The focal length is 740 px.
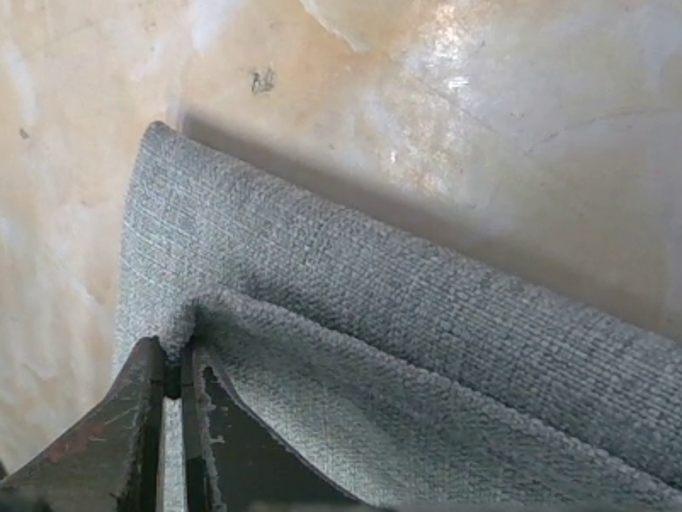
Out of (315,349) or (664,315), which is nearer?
(664,315)

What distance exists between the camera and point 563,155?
0.110 metres

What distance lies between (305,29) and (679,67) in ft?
0.195

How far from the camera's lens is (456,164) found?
121 millimetres

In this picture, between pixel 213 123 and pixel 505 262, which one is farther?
pixel 213 123

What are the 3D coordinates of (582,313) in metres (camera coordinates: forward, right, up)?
(0.111, 0.033, -0.008)

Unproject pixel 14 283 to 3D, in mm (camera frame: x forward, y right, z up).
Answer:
(238, -112, -10)

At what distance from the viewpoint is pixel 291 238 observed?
5.38 inches

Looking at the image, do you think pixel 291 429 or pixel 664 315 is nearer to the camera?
pixel 664 315

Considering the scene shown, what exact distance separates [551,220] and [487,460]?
3.8 cm

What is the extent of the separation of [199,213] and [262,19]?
0.133 ft

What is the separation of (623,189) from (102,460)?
3.00 inches

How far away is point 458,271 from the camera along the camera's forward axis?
0.392ft

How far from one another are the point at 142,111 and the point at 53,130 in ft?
0.141

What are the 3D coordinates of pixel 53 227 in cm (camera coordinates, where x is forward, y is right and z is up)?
(21.0, -8.6, 0.9)

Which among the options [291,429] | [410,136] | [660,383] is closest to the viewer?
[660,383]

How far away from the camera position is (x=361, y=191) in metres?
0.134

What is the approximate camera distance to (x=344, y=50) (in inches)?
5.01

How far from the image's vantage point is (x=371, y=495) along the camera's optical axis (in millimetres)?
138

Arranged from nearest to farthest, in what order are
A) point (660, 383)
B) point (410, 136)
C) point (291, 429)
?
1. point (660, 383)
2. point (410, 136)
3. point (291, 429)

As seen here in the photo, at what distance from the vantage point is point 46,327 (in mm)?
231

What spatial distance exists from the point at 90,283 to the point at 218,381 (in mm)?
105

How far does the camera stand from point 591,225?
0.365ft
